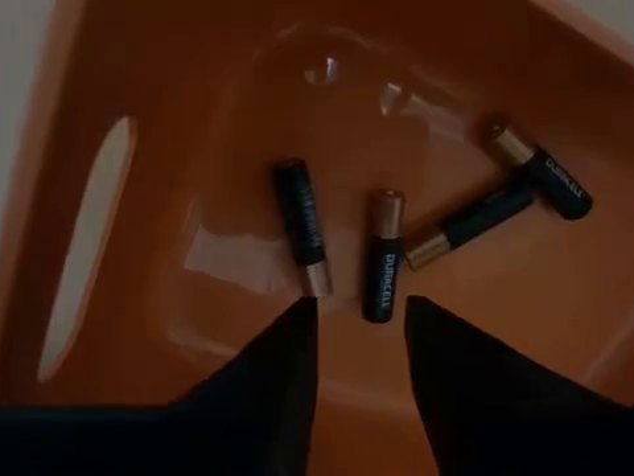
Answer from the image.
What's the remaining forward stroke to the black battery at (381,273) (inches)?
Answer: 1.1 in in the pointing direction.
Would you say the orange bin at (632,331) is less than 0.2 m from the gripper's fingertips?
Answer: yes
